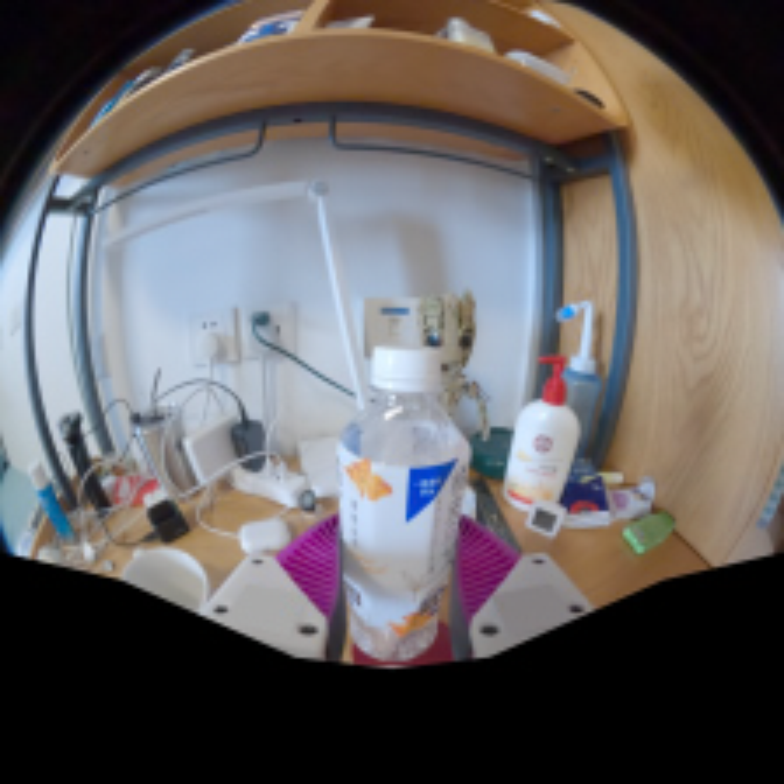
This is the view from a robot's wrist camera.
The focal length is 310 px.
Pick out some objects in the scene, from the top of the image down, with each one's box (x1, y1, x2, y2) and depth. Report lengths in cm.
- skeleton hand model: [420, 290, 490, 441]; 31.6 cm
- white pump bottle: [504, 357, 581, 511]; 30.0 cm
- white router box: [182, 413, 238, 483]; 33.9 cm
- black power adapter: [231, 416, 266, 472]; 35.9 cm
- white power strip: [231, 466, 308, 508]; 34.6 cm
- black power adapter: [144, 490, 189, 542]; 25.8 cm
- small white digital thermometer: [525, 500, 567, 539]; 29.2 cm

